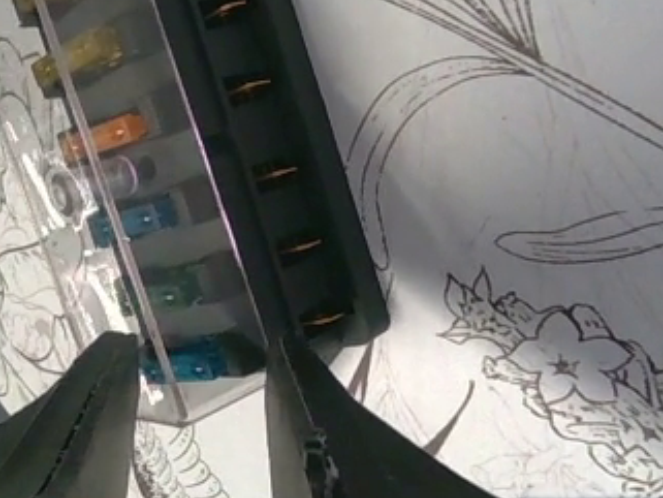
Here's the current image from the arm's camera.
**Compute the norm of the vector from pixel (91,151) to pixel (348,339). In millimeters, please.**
64 millimeters.

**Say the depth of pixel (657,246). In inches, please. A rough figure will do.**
5 inches.

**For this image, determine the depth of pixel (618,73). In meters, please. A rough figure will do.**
0.13 meters.

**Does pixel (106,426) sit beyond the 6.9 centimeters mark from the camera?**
Yes.

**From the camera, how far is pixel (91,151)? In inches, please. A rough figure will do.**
6 inches.

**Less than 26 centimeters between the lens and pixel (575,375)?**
Yes.

